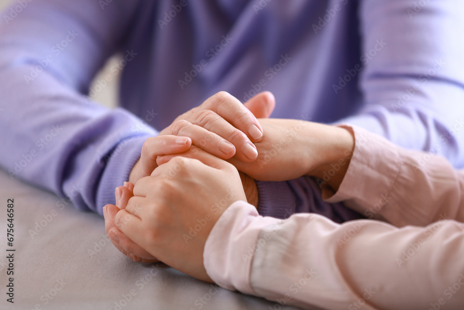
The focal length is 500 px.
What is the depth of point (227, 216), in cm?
50.1
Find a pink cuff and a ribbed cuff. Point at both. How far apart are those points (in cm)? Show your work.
Pink cuff: at (235, 247), depth ≈ 48.1 cm
Ribbed cuff: at (118, 169), depth ≈ 64.9 cm
Gap in the image plane ≈ 16.5 cm
Depth gap = 64.9 - 48.1 = 16.8 cm
Total distance = sqrt(gap in the image plane^2 + depth gap^2) = sqrt(16.5^2 + 16.8^2) = 23.5 cm
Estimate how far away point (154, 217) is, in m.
0.50
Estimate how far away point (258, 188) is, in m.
0.61
